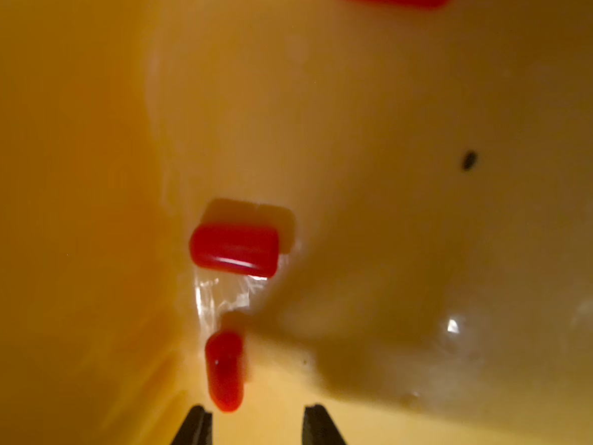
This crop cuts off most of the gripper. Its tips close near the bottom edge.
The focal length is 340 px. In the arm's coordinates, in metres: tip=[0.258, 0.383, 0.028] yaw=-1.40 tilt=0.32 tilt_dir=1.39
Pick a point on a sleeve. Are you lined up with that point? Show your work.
Sleeve: at (226, 369)
Where the gripper would land: (267, 380)
Gap right in the image ≈ -0.011 m
Gap up in the image ≈ 0.008 m
Image right, in the arm's axes = (cos(yaw), sin(yaw)) = (cos(-1.40), sin(-1.40)) = (0.170, -0.985)
Image up, in the arm's axes = (-sin(yaw), cos(yaw)) = (0.985, 0.170)
Move = gap right · image right + gap up · image up = -0.011 · (0.170, -0.985) + 0.008 · (0.985, 0.170) = (0.006, 0.012) m
Goal = tip + move = (0.258, 0.383) + (0.006, 0.012) = (0.264, 0.395) m
Length of the move = √(0.006² + 0.012²) = 0.013 m
Lined up (within 0.02 m)? 0.013 < 0.02, so yes
